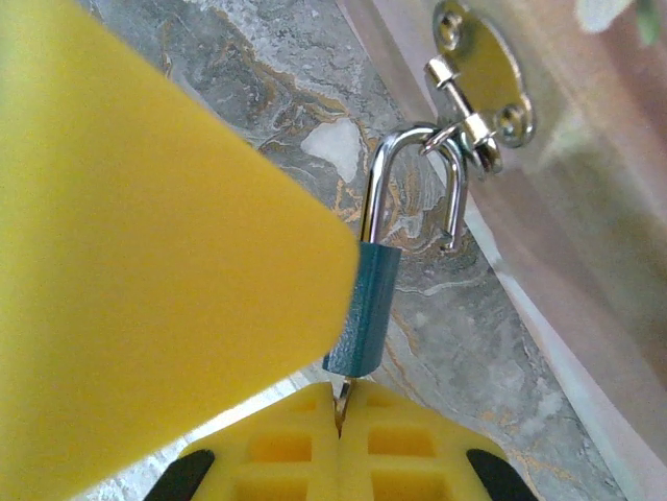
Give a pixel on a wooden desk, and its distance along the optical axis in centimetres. Not in frame
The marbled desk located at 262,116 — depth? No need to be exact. Approx. 14 cm
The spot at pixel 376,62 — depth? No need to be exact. Approx. 14 cm
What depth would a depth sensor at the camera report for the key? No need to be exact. Approx. 8 cm
